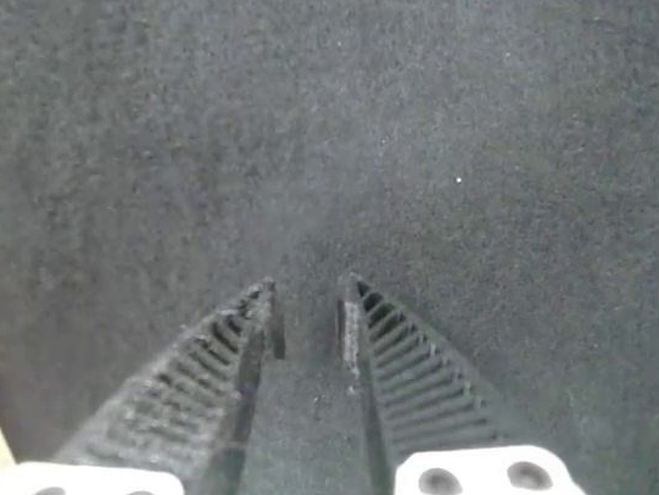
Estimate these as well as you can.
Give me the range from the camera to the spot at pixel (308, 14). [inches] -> 5.4
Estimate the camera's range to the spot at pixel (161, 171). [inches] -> 5.5
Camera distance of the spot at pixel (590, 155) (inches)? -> 5.5
